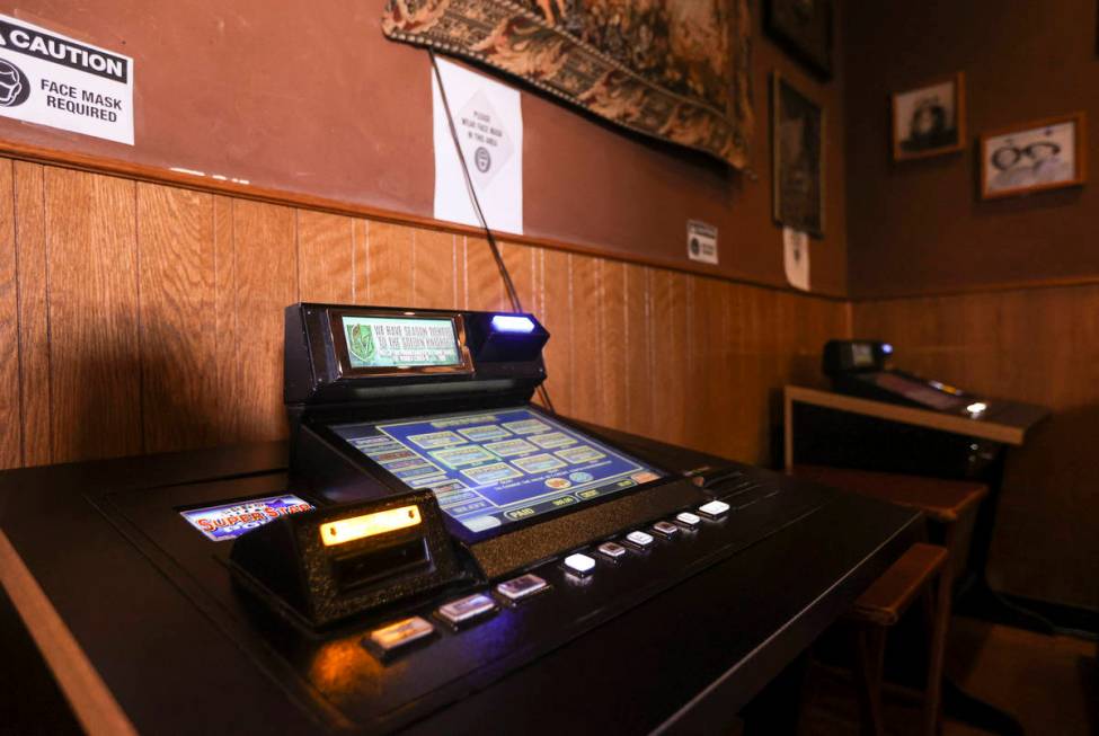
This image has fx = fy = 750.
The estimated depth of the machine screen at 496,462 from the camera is 0.801 m.
